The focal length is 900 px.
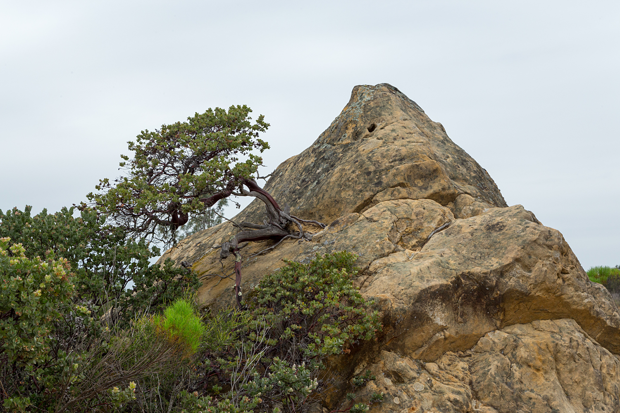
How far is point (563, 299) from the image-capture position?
14.4 meters

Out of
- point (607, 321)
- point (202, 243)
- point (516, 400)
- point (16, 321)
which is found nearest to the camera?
point (16, 321)

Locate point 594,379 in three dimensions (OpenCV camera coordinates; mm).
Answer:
(4289, 2603, 13586)

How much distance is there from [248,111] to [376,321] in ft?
27.1

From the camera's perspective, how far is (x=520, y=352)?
13.4 meters

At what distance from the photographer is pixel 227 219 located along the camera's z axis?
18422 mm

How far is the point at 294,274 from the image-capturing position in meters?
15.1

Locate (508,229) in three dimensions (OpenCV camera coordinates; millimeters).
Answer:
(3408, 394, 15492)

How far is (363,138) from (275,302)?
8.93m

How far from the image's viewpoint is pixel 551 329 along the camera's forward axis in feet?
46.4

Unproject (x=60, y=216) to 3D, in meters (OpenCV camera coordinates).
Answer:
(-4.74, 0.18, 17.12)

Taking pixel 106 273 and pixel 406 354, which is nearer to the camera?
pixel 406 354

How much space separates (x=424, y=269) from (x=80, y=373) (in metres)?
6.03

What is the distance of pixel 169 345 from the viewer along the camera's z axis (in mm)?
11625

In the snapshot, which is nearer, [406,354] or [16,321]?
[16,321]

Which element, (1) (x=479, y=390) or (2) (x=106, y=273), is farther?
(2) (x=106, y=273)

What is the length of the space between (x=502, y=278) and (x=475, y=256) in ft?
2.83

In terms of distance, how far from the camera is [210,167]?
1753cm

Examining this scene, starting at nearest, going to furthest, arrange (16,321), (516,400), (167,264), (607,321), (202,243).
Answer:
(16,321), (516,400), (607,321), (167,264), (202,243)

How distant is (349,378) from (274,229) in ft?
24.3

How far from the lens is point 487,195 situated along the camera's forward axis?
21797 millimetres

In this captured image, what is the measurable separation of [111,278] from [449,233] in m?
6.16

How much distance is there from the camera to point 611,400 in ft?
44.4
